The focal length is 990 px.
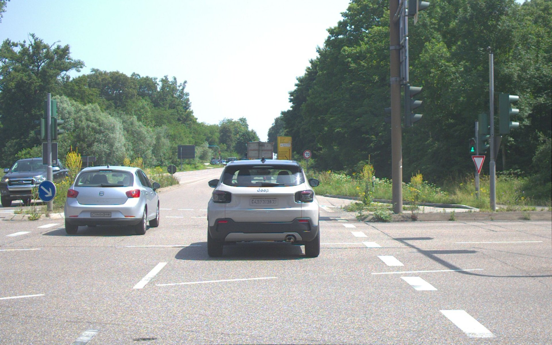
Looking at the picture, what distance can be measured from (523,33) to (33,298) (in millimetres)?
41148

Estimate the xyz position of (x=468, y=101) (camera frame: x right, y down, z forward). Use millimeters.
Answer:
(9816, -3392, 49795)

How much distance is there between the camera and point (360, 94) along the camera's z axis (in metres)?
67.5

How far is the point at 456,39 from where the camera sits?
59111 mm

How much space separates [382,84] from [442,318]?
183 ft

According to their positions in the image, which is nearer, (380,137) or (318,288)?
(318,288)

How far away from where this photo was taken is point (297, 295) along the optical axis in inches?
439

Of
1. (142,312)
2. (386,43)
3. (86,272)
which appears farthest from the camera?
(386,43)

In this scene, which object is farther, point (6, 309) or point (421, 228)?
point (421, 228)

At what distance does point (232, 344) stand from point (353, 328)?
1315 mm

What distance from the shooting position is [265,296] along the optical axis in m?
11.0

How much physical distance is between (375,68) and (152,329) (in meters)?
56.1

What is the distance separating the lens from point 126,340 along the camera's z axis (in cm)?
836

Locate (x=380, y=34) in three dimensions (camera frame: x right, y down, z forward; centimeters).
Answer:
(643, -812, 5967)

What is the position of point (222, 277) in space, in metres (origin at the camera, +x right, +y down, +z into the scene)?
(-0.68, 1.44, 13.13)

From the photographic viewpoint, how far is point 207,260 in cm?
1517

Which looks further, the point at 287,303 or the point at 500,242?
the point at 500,242

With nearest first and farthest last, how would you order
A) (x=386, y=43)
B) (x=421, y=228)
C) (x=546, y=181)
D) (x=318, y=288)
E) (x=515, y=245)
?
(x=318, y=288), (x=515, y=245), (x=421, y=228), (x=546, y=181), (x=386, y=43)

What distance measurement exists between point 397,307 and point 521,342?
2195mm

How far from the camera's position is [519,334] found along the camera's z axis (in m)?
8.53

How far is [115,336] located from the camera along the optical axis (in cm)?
846

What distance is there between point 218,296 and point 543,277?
459 cm

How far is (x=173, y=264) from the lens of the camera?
47.5 feet
